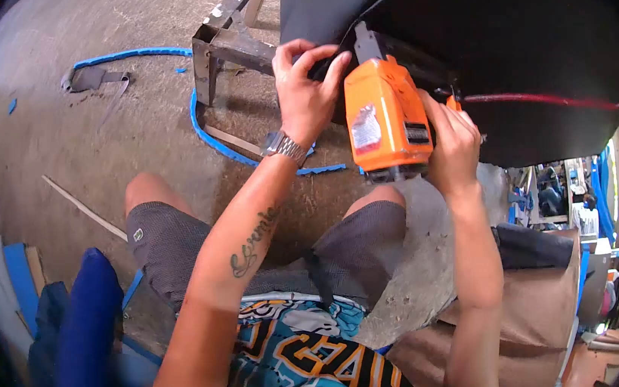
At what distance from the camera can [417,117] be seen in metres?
0.17

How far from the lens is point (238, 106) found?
29.31 inches

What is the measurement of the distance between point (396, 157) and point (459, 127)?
0.10m

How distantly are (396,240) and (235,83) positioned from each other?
29.05 inches

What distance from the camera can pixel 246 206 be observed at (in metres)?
0.26

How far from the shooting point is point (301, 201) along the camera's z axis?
80.2cm

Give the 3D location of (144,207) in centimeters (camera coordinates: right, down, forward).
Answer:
(-29.3, 2.5, 33.6)

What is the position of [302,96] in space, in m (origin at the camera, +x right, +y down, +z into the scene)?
(-0.008, -0.108, 0.241)

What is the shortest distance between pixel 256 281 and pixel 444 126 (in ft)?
1.33

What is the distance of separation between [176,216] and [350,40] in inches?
14.71

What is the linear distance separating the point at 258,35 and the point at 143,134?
1.980ft

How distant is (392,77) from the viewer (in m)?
0.16

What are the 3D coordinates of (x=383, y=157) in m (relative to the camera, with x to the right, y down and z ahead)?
(0.057, -0.028, 0.171)

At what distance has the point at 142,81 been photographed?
0.60 metres

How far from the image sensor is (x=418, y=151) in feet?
0.54

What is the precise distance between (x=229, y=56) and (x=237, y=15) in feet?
0.38

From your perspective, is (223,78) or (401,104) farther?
(223,78)

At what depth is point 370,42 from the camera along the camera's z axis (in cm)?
18.5

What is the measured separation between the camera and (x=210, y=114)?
0.70 m
